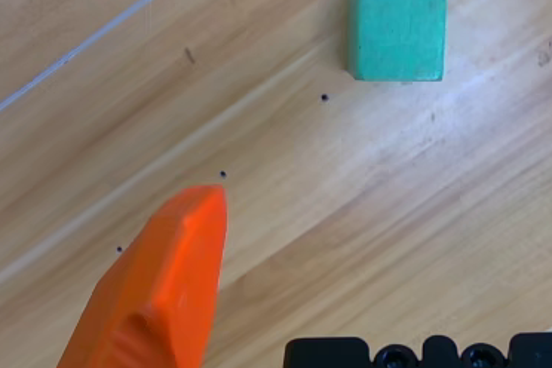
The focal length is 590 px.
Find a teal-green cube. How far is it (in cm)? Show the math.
Pixel: (399, 24)
Endpoints: (350, 35), (444, 35)
Size in pixels = 444 - 350 = 94 px
Actual size ≈ 4.2 cm
Depth = focal length * actual size / size in pixels = 590 * 4.2 / 94 = 26.4 cm
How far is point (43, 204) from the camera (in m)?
0.30
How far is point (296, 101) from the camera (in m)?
0.30
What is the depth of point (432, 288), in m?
0.34
